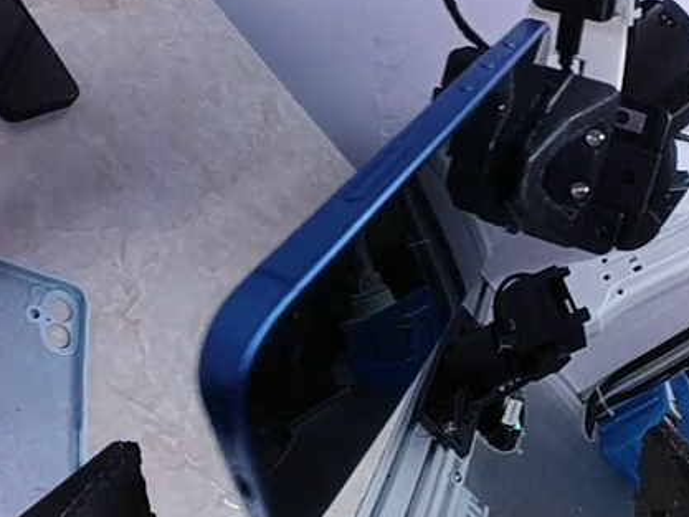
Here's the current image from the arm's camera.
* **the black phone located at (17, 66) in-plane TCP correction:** 26.7 cm left; 0.7 cm up.
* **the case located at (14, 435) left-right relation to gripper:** Left.
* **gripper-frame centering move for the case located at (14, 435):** 18.6 cm left; 12.6 cm down.
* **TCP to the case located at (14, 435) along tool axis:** 9.3 cm.
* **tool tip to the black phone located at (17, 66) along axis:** 30.2 cm.
